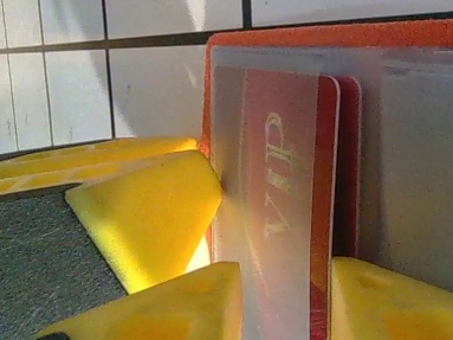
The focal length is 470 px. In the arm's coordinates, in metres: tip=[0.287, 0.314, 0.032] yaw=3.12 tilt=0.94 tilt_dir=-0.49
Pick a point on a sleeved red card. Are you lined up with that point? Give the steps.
Sleeved red card: pixel (290, 166)
Where the gripper would land if lowered straight down: (304, 275)
Error right in the picture ≈ -0.004 m
Error up in the picture ≈ 0.023 m
Picture right, in the arm's axes = (cos(yaw), sin(yaw)) = (cos(3.12), sin(3.12)) = (-1.000, 0.022)
Picture up, in the arm's axes = (-sin(yaw), cos(yaw)) = (-0.022, -1.000)
Move = error right × picture right + error up × picture up = -0.004 × (-1.000, 0.022) + 0.023 × (-0.022, -1.000) = (0.003, -0.023) m
Target = tip + move = (0.287, 0.314) + (0.003, -0.023) = (0.290, 0.291) m
Distance to move = √(0.003² + (-0.023)²) = 0.023 m
Lined up (within 0.02 m)? 0.023 ≥ 0.02, so no
